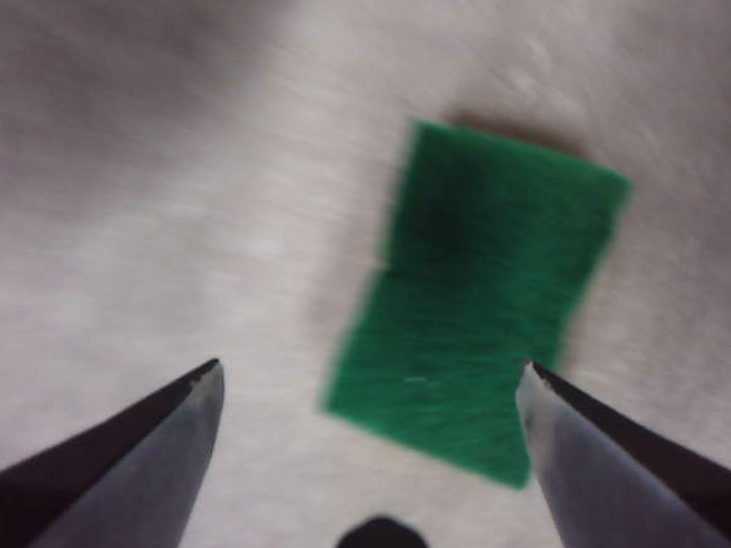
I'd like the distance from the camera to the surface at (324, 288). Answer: 21.9 centimeters or so.
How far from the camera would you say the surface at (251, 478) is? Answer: Roughly 22.7 centimeters.
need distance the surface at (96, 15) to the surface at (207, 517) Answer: Roughly 21.1 centimeters in a straight line.
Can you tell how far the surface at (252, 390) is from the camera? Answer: The surface at (252, 390) sits about 22.6 centimeters away.
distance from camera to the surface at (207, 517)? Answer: About 23.1 centimeters.
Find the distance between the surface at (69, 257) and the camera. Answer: Close to 23.8 centimeters.
